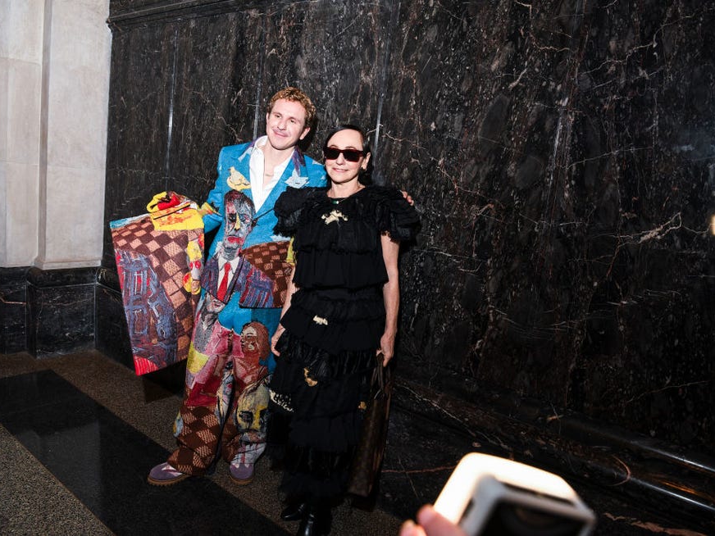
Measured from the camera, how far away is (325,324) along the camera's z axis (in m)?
2.31

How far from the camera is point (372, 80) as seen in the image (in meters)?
2.82

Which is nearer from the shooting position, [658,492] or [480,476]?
[480,476]

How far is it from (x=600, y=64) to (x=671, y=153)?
0.49 m

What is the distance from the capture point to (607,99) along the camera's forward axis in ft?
7.05

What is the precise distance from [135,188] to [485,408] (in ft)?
11.0

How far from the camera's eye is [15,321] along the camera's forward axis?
4.39m

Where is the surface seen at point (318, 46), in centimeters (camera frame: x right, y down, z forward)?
(-24, -134, 305)

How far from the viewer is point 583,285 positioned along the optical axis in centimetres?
224

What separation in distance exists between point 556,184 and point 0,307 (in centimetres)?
454

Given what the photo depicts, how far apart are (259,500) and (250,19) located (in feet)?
9.89

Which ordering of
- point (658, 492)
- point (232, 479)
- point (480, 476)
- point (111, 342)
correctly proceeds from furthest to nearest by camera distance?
point (111, 342) > point (232, 479) > point (658, 492) > point (480, 476)

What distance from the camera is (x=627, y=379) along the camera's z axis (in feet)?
7.12

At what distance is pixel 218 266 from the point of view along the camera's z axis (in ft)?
8.96

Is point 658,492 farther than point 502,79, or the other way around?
point 502,79

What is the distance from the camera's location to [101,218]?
15.2 ft

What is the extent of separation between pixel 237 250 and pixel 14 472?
66.1 inches

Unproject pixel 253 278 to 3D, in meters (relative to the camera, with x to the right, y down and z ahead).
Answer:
(-0.54, 0.05, 2.63)

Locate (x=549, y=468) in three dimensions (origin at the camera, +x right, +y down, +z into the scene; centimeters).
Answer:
(87, 91, 230)

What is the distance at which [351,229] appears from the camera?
2.25 metres

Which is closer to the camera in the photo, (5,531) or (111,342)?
(5,531)

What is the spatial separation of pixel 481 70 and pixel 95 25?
3572 millimetres

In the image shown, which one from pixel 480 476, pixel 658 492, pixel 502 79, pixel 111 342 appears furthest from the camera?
pixel 111 342
